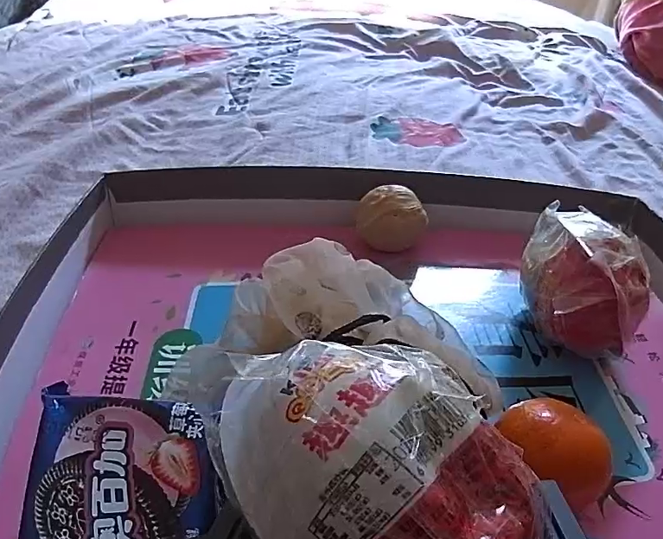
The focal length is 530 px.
Say the depth of the red-and-white snack bag at [402, 477]. Answer in centimetres. 8.0
Locate the walnut with one point. [392, 217]
Which has the larger distance to the camera, the surface at [483, 424] or the shallow box tray at [11, 315]? shallow box tray at [11, 315]
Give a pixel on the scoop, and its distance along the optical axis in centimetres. no scoop in this image
Give a pixel on a crumpled white bag, and its distance along the optical axis in centimetres. [324, 295], 14.8cm
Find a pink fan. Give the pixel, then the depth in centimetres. not in frame
